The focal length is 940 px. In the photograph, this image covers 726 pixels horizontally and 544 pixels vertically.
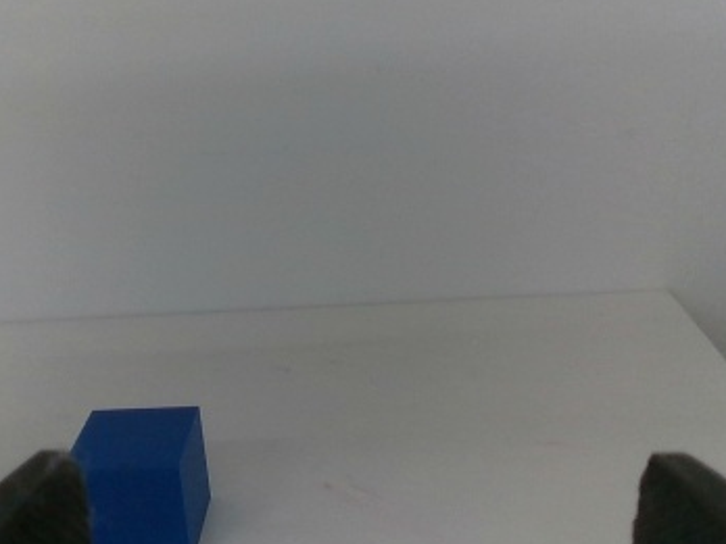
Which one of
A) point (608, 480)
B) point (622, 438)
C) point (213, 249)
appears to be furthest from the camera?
point (213, 249)

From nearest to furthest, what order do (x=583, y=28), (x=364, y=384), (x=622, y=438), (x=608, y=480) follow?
(x=608, y=480) → (x=622, y=438) → (x=364, y=384) → (x=583, y=28)

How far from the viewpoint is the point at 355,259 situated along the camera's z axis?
2.181ft

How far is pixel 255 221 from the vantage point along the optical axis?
65.3cm

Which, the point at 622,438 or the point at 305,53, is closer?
the point at 622,438

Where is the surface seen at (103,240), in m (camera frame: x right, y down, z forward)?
(-0.183, -0.022, 0.655)

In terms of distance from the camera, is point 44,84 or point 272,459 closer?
point 272,459

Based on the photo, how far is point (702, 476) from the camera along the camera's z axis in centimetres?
11.0

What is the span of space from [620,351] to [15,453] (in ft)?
1.183

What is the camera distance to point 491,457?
482 millimetres

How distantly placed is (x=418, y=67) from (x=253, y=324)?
0.207 meters

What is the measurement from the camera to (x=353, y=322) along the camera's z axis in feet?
2.140

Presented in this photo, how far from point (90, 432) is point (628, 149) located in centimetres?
40.3

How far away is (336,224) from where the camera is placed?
2.150 feet

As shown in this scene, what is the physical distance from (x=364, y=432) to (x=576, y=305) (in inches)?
8.66

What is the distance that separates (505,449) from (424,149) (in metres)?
0.230

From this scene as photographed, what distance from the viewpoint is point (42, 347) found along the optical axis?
63.4cm

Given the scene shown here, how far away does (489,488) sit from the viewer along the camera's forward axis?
1.496 feet

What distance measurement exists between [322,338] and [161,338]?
0.365 feet

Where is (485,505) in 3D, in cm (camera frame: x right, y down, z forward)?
(5.6, 10.9, 44.5)

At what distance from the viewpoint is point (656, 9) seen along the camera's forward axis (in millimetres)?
608

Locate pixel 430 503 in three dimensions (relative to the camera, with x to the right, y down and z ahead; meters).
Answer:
(0.032, 0.109, 0.446)

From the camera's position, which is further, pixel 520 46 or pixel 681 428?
pixel 520 46
